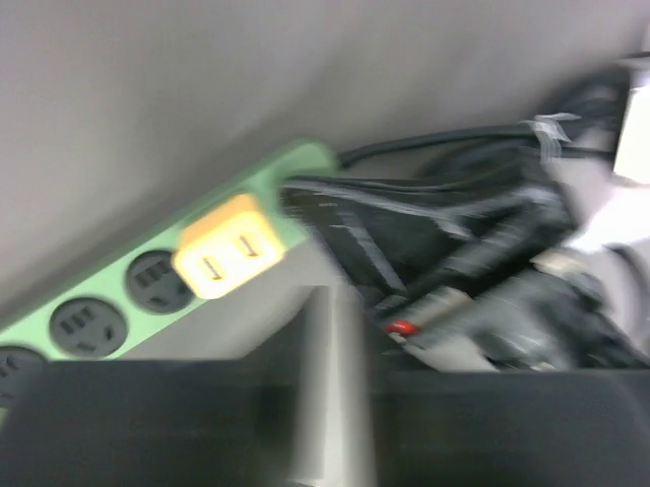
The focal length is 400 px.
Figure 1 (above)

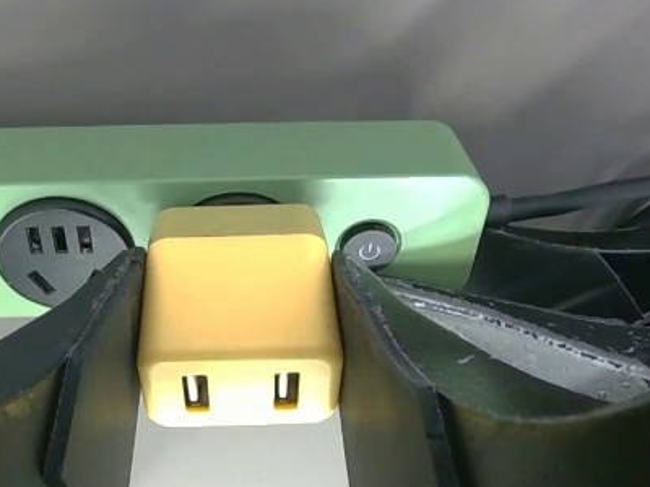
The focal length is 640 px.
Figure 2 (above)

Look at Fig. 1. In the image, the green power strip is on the left.
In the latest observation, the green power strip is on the left.
